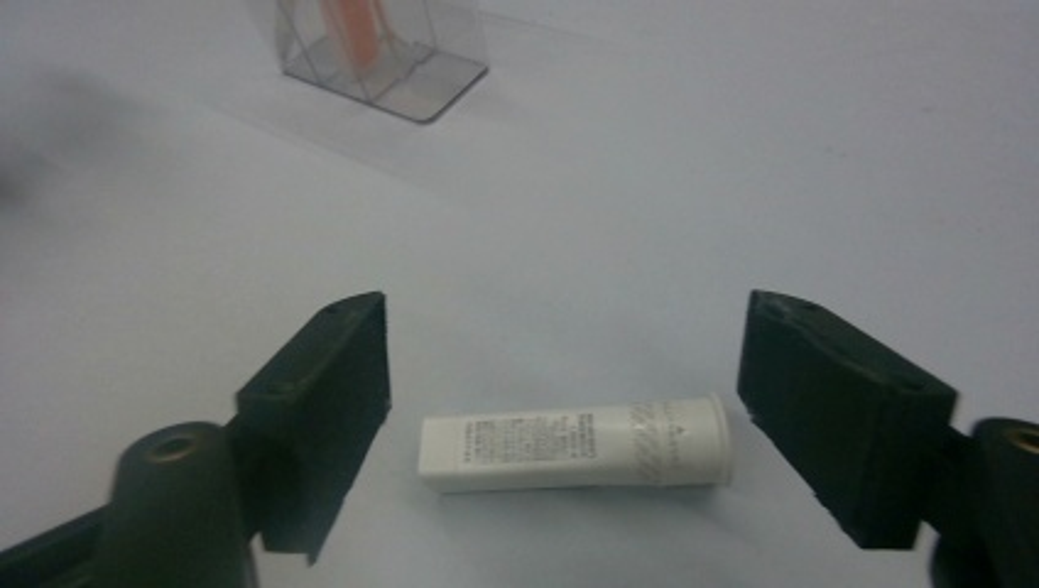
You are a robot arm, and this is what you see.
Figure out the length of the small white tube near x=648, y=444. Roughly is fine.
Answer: 3 inches
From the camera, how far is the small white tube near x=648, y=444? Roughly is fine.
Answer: 6 inches
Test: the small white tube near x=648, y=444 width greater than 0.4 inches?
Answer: Yes
